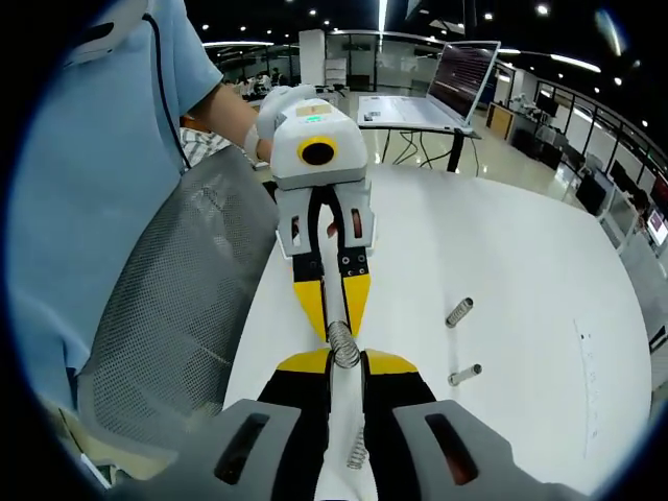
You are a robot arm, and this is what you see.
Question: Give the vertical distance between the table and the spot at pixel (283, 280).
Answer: 0.0 inches

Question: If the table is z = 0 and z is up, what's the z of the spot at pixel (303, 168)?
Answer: 7.6 inches

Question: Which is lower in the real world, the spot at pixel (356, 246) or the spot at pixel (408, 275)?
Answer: the spot at pixel (408, 275)

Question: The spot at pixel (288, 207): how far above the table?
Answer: 6.0 inches

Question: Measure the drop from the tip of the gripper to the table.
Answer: 4.8 inches

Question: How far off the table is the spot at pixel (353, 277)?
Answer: 4.5 inches

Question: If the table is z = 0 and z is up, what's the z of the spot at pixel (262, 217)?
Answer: 1.2 inches

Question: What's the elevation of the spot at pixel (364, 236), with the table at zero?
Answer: 5.2 inches

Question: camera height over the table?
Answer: 10.1 inches

